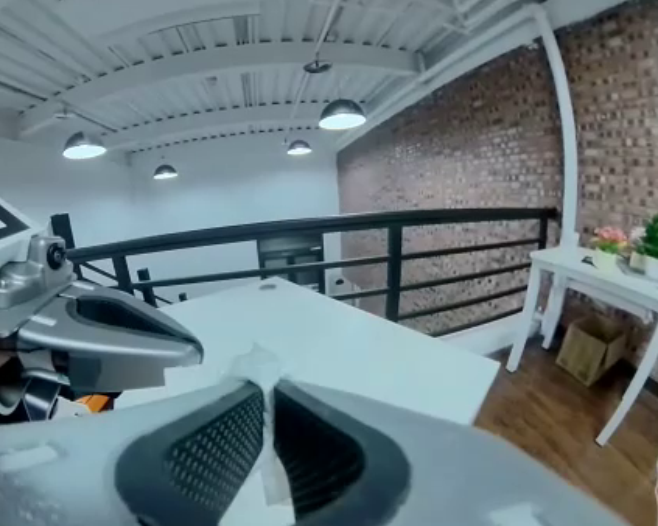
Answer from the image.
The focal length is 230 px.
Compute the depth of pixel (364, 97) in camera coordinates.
Pixel (364, 97) sits about 4.076 m away.
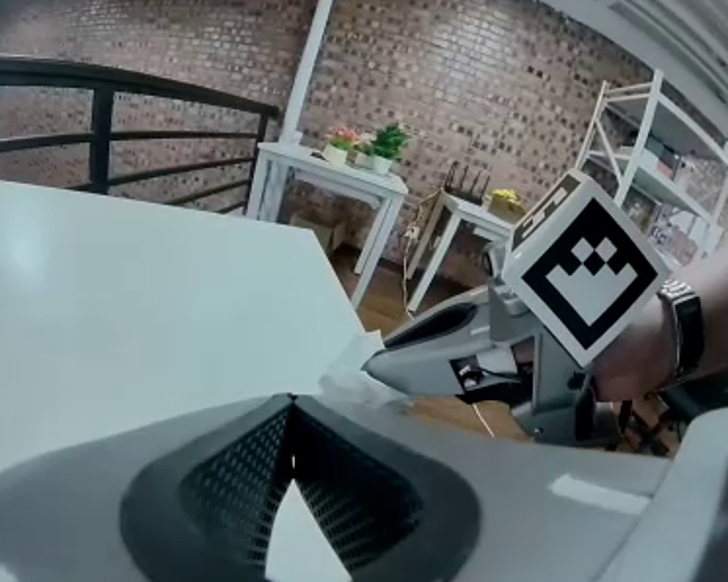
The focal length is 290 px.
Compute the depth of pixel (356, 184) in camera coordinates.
Pixel (356, 184) sits about 1.452 m away.
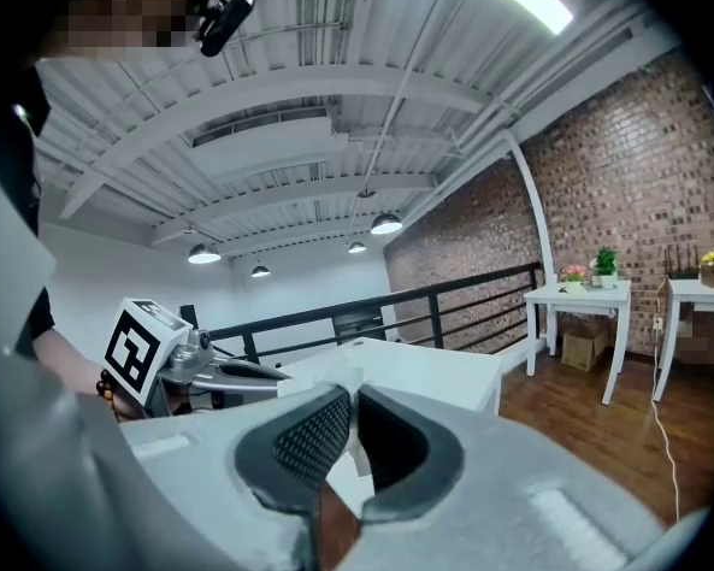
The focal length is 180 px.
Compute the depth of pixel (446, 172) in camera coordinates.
Pixel (446, 172) sits about 2.950 m away.
